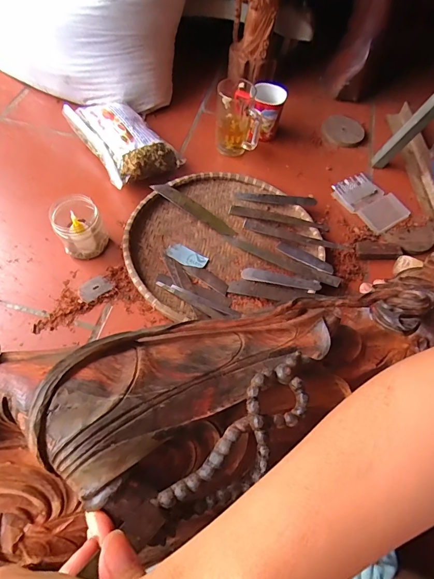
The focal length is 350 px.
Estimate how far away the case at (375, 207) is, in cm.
71.2
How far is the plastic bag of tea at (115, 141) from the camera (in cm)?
71.3
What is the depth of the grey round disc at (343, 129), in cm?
82.6
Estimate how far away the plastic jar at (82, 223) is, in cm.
58.0
